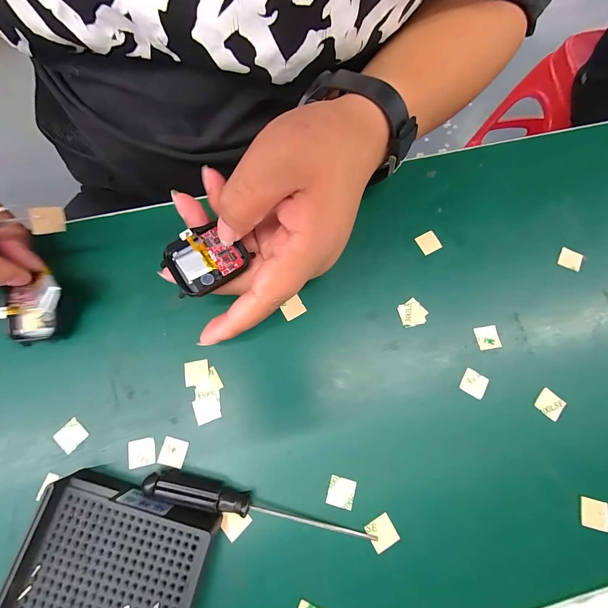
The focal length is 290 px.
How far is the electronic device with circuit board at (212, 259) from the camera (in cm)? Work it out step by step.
Edges: (179, 296), (249, 253)
Actual size parallel to the image plane ≈ 4.9 cm
Size in the image = √((249 - 179)² + (296 - 253)²) = 82 px
Distance = focal length × actual size / size in the image = 290 × 4.9 / 82 = 17.3 cm
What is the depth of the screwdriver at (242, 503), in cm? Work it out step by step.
Edges: (145, 479), (377, 537)
Actual size parallel to the image plane ≈ 13.5 cm
Size in the image = √((377 - 145)² + (537 - 479)²) = 239 px
Distance = focal length × actual size / size in the image = 290 × 13.5 / 239 = 16.4 cm
